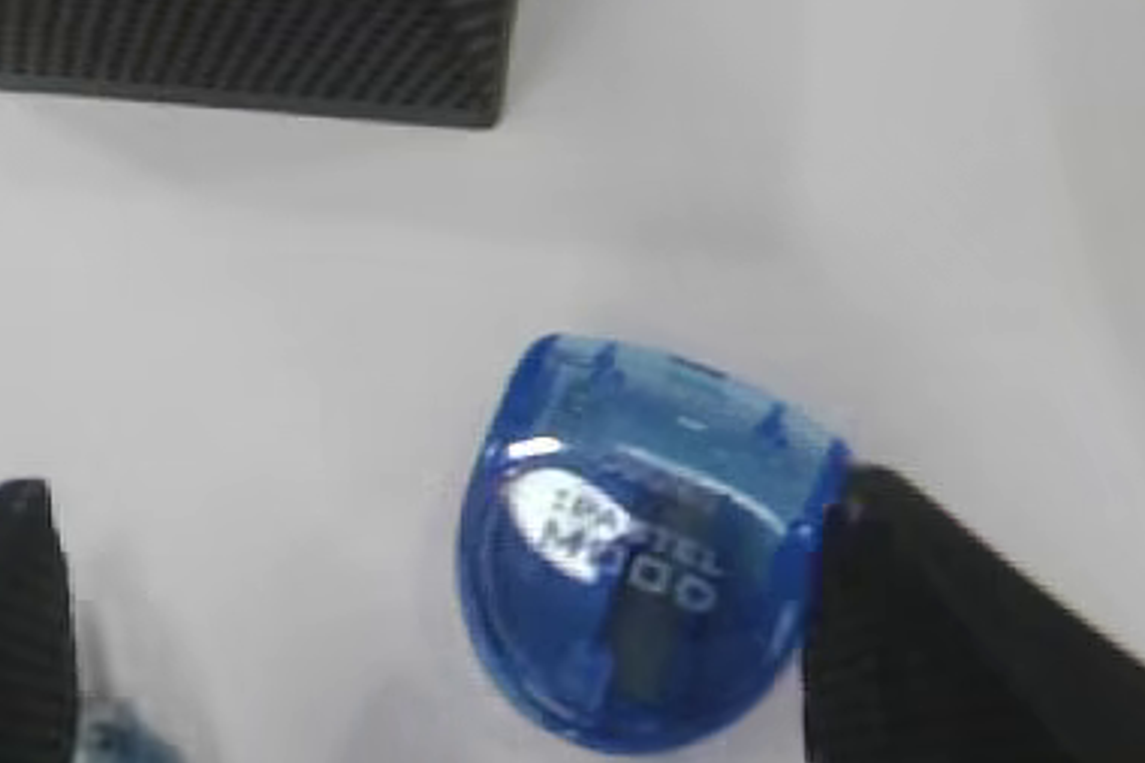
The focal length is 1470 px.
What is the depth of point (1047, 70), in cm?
17.4
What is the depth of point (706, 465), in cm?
15.3
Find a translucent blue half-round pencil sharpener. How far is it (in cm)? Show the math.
Position in the image: (643, 544)
Endpoints: (583, 747), (688, 359)
Size in pixels = √((688 − 583)² + (747 − 359)²) = 402 px
Real size ≈ 4.1 cm
Distance = focal length × real size ÷ size in pixels = 1470 × 4.1 ÷ 402 = 15.0 cm
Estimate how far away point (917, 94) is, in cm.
17.6
